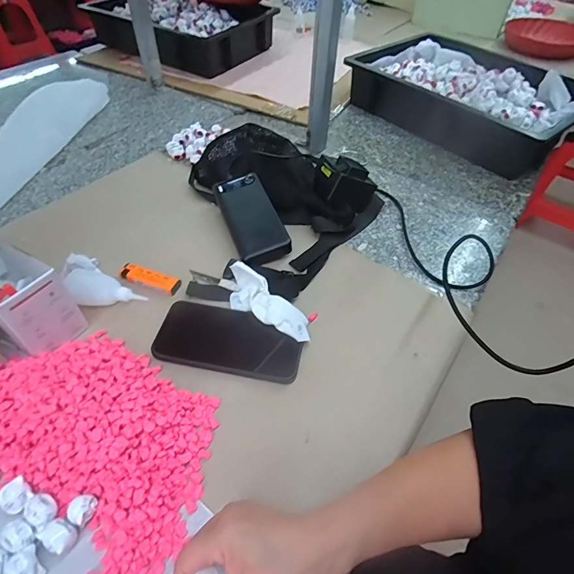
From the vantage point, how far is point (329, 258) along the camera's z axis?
0.516 m

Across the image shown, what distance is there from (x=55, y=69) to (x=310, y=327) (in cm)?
100.1

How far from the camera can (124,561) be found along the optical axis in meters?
0.286

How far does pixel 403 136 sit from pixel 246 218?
0.454 meters

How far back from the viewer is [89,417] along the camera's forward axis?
12.92 inches

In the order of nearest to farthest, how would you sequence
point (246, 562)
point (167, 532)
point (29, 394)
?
point (246, 562)
point (167, 532)
point (29, 394)

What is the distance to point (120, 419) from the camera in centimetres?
33.5

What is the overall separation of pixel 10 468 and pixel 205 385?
0.180m

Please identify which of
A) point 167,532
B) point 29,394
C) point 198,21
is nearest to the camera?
point 167,532

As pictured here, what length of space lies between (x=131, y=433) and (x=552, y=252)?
1917 mm

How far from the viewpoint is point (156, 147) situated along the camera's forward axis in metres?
0.711

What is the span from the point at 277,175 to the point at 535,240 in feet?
5.261

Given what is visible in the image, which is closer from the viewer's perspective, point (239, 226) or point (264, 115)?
point (239, 226)

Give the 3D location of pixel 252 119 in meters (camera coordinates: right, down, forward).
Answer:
(-0.076, -0.372, 0.814)

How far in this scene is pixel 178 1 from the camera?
0.961 m

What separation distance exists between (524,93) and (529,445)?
0.771 meters

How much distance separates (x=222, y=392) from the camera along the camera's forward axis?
0.387 metres

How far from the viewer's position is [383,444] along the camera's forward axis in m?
0.366

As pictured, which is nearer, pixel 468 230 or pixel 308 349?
pixel 308 349

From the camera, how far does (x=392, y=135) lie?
0.780 meters

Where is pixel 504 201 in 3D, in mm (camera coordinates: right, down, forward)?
(377, -147, 637)

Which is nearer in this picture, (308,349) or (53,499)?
(53,499)

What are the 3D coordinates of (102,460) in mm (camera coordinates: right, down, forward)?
(-158, 148, 315)
